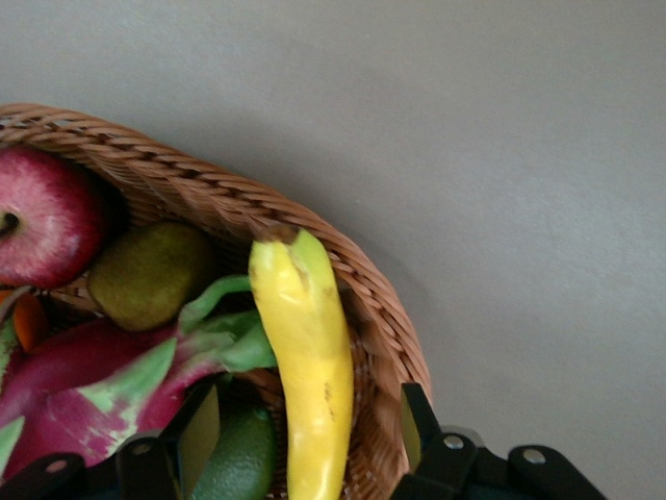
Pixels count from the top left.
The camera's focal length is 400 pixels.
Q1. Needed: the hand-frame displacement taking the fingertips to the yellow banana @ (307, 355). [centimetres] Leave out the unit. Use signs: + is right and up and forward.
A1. [-0.2, 0.9, 2.4]

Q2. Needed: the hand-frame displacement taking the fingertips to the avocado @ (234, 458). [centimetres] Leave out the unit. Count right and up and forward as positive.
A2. [-4.4, -6.0, 5.0]

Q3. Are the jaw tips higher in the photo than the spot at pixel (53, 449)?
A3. yes

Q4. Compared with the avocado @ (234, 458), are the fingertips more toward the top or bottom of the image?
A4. top

